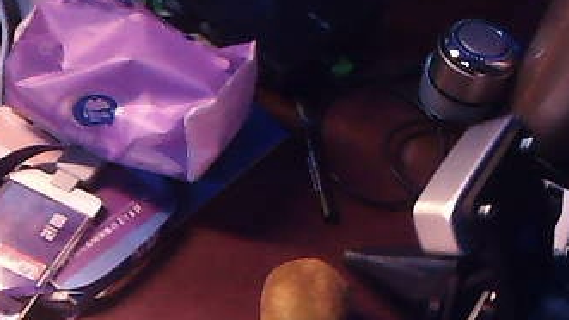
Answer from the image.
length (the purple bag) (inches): 5.8
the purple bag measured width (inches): 3.8
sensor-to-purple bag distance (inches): 19.3
